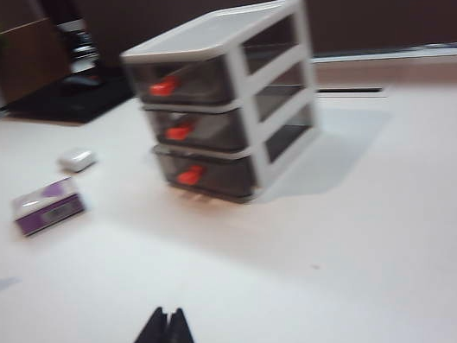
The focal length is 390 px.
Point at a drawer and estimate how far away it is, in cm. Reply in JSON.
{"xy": [212, 131], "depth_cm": 37.5}
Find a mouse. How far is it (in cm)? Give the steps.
Location: (76, 84)
Endpoints: (60, 88), (98, 77)
Apparent span = sqrt((98 - 60)**2 + (88 - 77)**2) = 40 px
Real span ~ 9.2 cm
Distance from the camera = focal length * real span / apparent span = 390 * 9.2 / 40 = 89.7 cm
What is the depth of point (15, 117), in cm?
94.5
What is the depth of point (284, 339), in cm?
25.9
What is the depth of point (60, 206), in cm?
45.0
